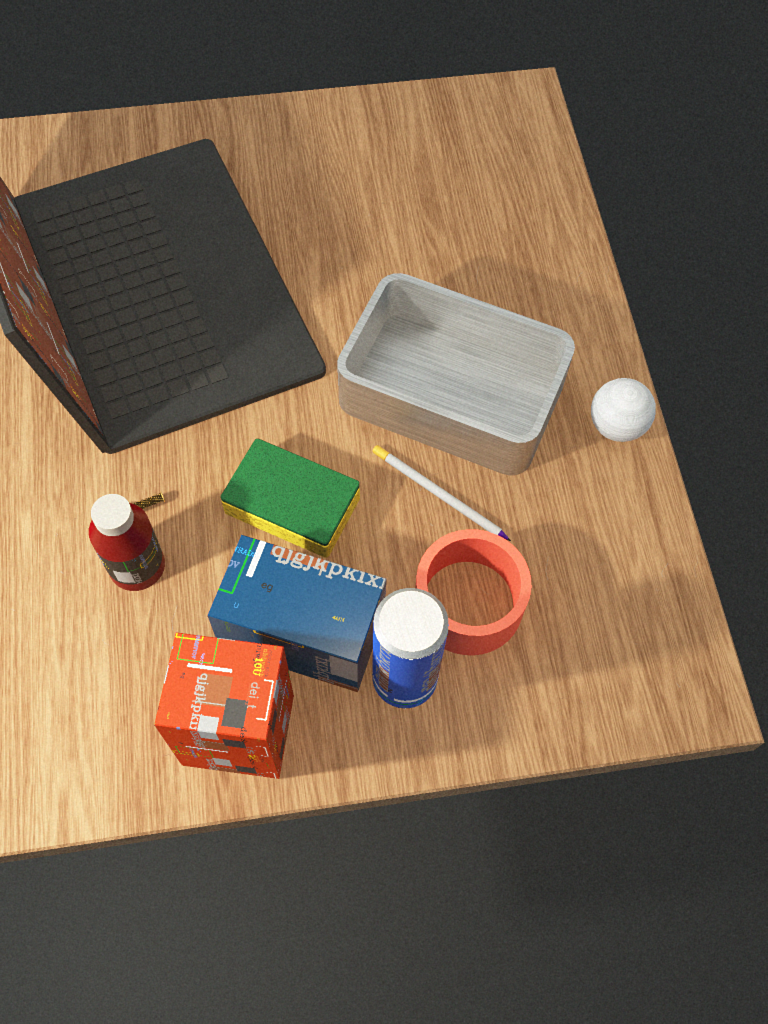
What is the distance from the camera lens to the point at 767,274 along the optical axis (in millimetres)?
2172

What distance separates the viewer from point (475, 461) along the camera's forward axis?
37.22 inches

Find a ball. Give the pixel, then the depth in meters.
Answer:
[623, 410], 0.915 meters

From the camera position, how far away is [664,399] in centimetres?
203.3

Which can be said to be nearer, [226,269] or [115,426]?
[115,426]

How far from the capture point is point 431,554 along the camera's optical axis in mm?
856

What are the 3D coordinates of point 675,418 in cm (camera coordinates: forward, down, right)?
(201.5, -17.9, 55.8)

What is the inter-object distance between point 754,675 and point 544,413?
3.533 feet

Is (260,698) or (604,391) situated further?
(604,391)

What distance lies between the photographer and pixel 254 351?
0.98 m

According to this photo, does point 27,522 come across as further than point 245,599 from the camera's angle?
Yes

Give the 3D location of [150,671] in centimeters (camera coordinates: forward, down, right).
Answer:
(85.8, 13.0, -19.0)

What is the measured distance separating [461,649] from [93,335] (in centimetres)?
45.5

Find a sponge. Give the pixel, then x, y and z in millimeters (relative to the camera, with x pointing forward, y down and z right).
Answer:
(291,497), at (895, -12, -79)

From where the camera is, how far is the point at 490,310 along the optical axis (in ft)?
3.12

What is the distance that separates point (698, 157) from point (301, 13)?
0.99 metres

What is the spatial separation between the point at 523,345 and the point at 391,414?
14.5 centimetres

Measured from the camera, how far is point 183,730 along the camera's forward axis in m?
0.72

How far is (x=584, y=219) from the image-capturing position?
1077mm
